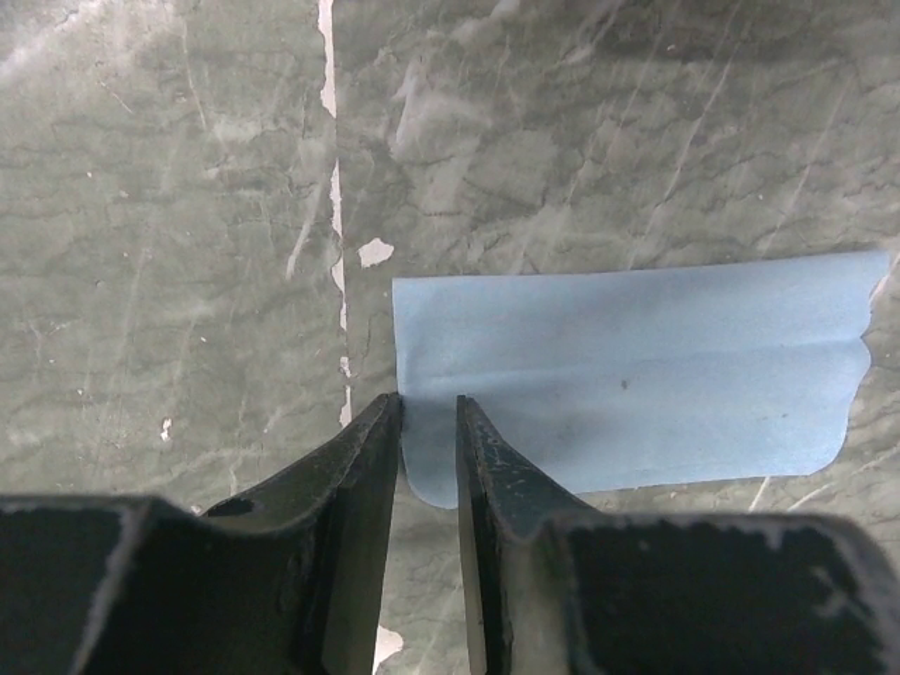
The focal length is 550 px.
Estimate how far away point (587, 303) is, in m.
0.149
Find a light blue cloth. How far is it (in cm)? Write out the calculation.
Pixel: (695, 373)
Edge pixels: (403, 394), (866, 367)
Size in the image = √((866 - 403)² + (394 - 367)²) = 464 px
True size ≈ 13.9 cm
Depth = focal length × true size / size in the image = 550 × 13.9 / 464 = 16.5 cm
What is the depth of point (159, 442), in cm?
14.9
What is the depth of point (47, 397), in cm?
14.2
